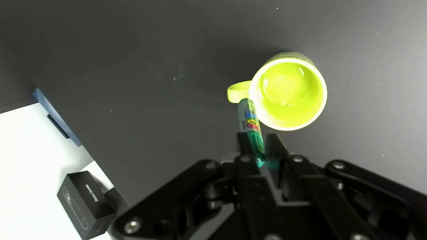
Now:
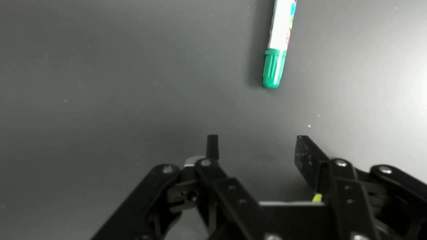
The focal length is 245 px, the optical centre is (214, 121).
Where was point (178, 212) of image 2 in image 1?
on the gripper
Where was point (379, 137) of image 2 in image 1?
[322, 27]
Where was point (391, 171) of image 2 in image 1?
on the gripper
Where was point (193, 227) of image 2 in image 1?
[187, 62]
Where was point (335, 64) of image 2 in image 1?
out of view
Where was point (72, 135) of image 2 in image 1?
out of view
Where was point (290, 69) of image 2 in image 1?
out of view
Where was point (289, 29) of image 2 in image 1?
out of view
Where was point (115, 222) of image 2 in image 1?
on the gripper
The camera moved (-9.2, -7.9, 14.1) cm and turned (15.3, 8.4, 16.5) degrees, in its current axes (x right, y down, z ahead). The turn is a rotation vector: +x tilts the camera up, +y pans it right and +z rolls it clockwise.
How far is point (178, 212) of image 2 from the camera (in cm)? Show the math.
In image 1: it moves with the camera, so can't triangulate
Depth by eye ≈ 11.9 cm
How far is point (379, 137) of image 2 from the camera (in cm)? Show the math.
In image 1: (322, 27)
Lens distortion: small
Corrected for the turn = (322, 27) rotated by (-15.3, -8.4, -16.5) degrees = (257, 80)
Disparity in x = 257 - 379 = -122 px
Pixels from centre = 257 - 214 = 43 px
Depth = (focal length × move right - pixels from centre × move ahead) / disparity = (245 × (-9.2) - 43 × 14.1) / (-122) = (-2254 - 606.3) / (-122) = -2860.3 / (-122) = 23.4 cm
